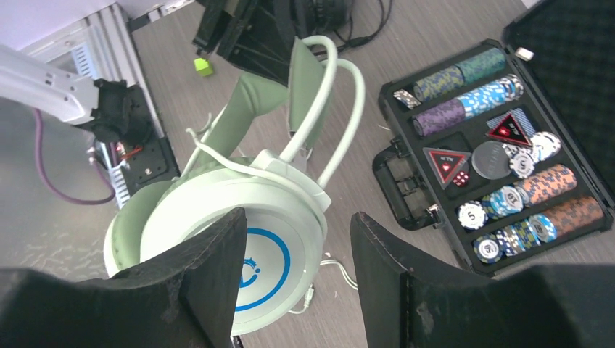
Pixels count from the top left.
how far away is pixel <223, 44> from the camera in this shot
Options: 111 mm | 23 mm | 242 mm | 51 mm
242 mm
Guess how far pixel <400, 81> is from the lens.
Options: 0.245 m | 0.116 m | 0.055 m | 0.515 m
0.515 m
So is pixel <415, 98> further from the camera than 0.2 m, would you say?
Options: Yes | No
Yes
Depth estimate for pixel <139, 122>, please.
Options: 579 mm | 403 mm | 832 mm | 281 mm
579 mm
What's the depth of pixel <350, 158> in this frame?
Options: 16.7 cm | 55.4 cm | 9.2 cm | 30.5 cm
55.4 cm
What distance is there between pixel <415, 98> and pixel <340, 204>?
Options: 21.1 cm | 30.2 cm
21.1 cm
